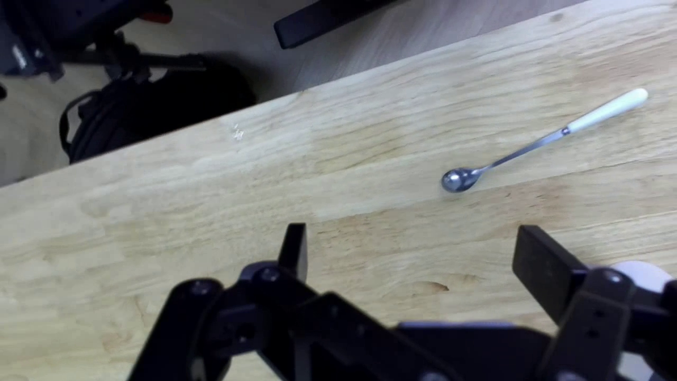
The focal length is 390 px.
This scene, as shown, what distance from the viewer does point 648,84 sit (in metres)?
0.318

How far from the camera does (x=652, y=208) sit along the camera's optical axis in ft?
1.125

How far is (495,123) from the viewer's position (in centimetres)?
35.7

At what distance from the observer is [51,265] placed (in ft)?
1.892

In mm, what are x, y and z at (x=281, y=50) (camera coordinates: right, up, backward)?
(-169, 405, -1103)

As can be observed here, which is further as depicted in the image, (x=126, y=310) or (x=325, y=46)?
(x=325, y=46)

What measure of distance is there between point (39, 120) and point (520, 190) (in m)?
1.721

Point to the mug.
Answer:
[640,274]

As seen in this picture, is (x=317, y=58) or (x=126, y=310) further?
(x=317, y=58)

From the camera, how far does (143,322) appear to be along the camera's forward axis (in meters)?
0.560

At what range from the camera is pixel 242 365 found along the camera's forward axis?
0.535 m

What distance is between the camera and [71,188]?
1.709 feet

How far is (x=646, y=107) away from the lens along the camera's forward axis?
323 millimetres

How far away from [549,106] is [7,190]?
0.699 meters

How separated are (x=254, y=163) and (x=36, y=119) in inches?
58.48

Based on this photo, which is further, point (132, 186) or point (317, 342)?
point (132, 186)

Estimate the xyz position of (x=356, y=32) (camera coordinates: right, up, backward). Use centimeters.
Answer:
(4.1, 42.9, -103.6)

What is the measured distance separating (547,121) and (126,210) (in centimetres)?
49.8
